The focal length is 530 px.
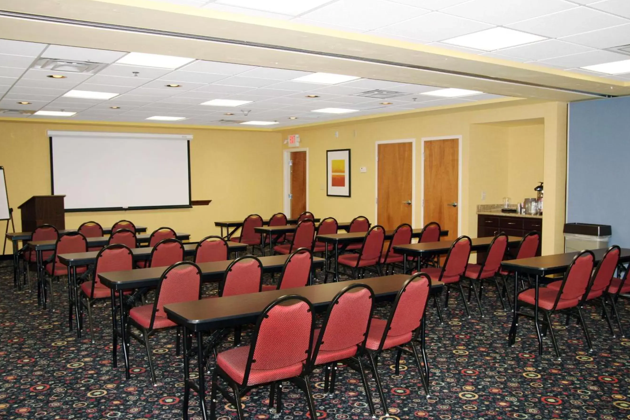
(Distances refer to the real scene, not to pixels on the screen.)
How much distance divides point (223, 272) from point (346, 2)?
2435 mm

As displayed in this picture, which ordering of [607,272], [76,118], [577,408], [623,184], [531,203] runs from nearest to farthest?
1. [577,408]
2. [607,272]
3. [623,184]
4. [531,203]
5. [76,118]

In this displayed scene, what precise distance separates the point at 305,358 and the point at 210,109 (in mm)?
6628

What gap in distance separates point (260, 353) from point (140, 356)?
2.17 metres

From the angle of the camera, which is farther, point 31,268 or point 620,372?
point 31,268

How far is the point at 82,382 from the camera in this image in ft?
13.4

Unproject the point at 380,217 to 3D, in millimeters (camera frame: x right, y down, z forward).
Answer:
(1362, 159, 11038)

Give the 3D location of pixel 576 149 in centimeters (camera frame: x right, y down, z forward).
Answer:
(372, -85, 756)

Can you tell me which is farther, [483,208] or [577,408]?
[483,208]

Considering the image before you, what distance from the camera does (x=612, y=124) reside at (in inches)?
281

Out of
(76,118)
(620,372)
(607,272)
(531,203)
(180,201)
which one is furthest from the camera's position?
(180,201)

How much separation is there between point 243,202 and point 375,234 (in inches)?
267

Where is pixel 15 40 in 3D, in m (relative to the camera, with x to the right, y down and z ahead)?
(-2.35, -1.33, 4.18)

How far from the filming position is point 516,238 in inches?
275

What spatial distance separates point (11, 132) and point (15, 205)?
4.68 feet

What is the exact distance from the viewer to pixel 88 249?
273 inches

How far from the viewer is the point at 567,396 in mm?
3763

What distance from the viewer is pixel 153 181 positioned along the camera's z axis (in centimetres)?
1191

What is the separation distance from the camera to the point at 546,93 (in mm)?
6879

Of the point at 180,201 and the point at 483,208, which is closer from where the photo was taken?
the point at 483,208

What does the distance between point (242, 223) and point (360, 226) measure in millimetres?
2268

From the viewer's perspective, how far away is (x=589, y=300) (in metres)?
5.24

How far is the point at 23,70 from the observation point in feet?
18.1
